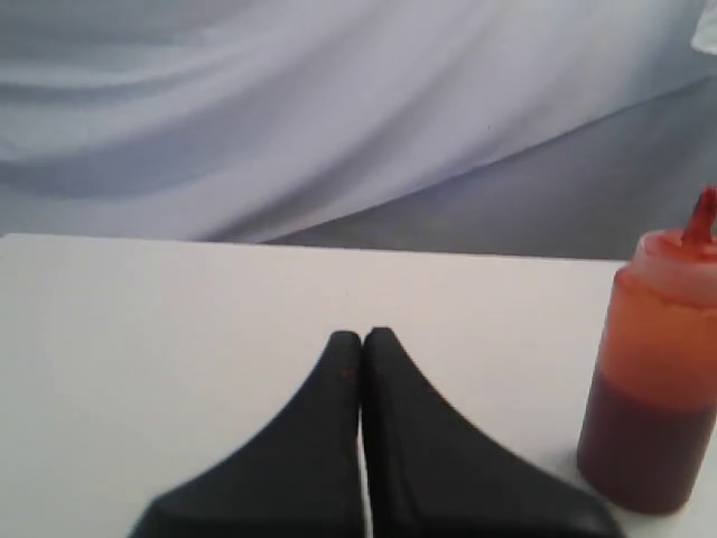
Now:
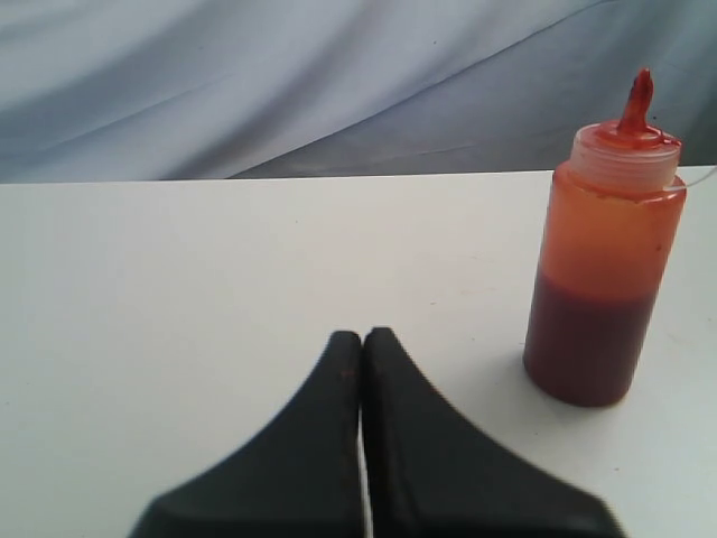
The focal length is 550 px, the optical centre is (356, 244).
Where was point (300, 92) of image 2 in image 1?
[355, 163]
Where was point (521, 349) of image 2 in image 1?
[574, 445]
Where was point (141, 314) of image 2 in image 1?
[198, 371]
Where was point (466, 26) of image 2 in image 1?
[519, 112]
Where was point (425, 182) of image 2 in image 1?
[475, 261]
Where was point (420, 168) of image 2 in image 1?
[465, 243]
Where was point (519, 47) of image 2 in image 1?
[570, 135]
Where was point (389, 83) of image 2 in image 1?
[440, 160]
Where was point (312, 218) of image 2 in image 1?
[363, 288]
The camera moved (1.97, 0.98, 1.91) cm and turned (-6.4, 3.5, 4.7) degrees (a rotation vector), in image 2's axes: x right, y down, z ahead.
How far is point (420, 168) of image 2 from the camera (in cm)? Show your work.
Same point in image 1: (465, 243)
Lens distortion: small
Without the rotation = (465, 243) rotated by (6.4, -3.5, -4.7) degrees = (428, 174)
Parallax in x = 428 - 420 = 8 px, too small to triangulate
Depth ~ 117.7 cm
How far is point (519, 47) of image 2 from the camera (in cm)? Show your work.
Same point in image 1: (570, 135)
Lens distortion: small
Without the rotation = (570, 135) rotated by (6.4, -3.5, -4.7) degrees = (526, 56)
Parallax in y = 56 - 47 = 9 px, too small to triangulate
Depth ~ 108.5 cm
